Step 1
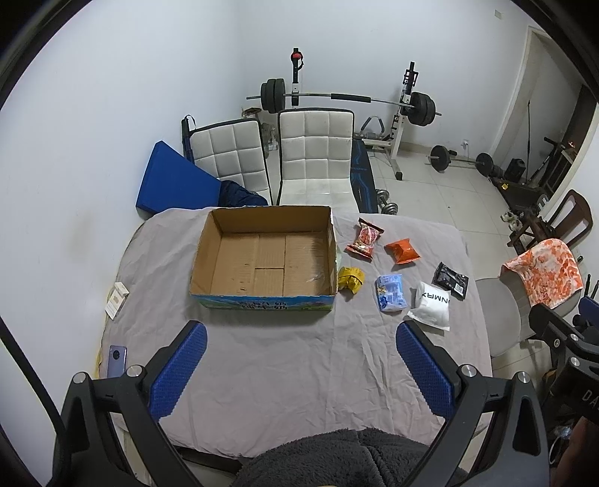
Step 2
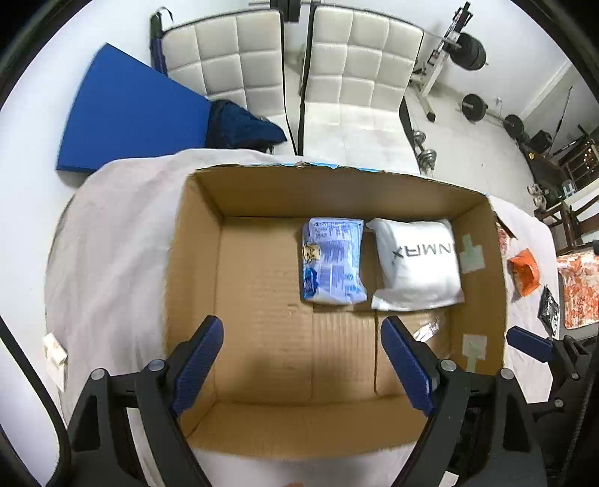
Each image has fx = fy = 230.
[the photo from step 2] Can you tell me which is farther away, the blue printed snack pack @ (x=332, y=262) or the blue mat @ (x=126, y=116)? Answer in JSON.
{"value": "blue mat"}
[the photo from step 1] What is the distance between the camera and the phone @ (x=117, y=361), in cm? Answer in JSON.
{"value_cm": 43.9}
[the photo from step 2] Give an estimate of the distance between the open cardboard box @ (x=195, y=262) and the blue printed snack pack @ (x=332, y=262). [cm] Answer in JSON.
{"value_cm": 14.1}
